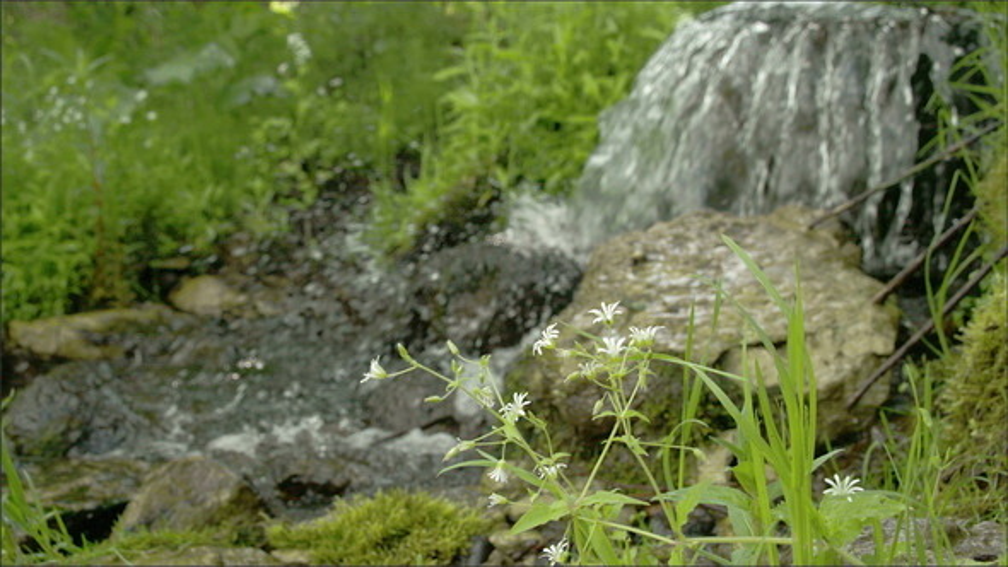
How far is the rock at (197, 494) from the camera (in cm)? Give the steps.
Opposite edges: (119, 517), (262, 508)
True span ≈ 15.9 cm
Apparent span = √((262 − 119)² + (517 − 508)²) = 143 px
Focal length ≈ 1510 px
Distance from the camera = focal length × true span ÷ apparent span = 1510 × 15.9 ÷ 143 = 167.9 cm
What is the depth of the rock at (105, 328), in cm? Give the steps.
Opposite edges: (11, 340), (180, 317)
True span ≈ 25.4 cm
Apparent span = √((180 − 11)² + (340 − 317)²) = 171 px
Distance from the camera = focal length × true span ÷ apparent span = 1510 × 25.4 ÷ 171 = 224.3 cm
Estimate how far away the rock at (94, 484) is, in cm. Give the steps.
Opposite edges: (30, 482), (151, 467)
True span ≈ 15.2 cm
Apparent span = √((151 − 30)² + (482 − 467)²) = 122 px
Distance from the camera = focal length × true span ÷ apparent span = 1510 × 15.2 ÷ 122 = 188.1 cm
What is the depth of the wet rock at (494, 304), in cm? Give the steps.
Opposite edges: (413, 297), (572, 297)
True span ≈ 23.2 cm
Apparent span = 572 − 413 = 159 px
Distance from the camera = focal length × true span ÷ apparent span = 1510 × 23.2 ÷ 159 = 220.3 cm
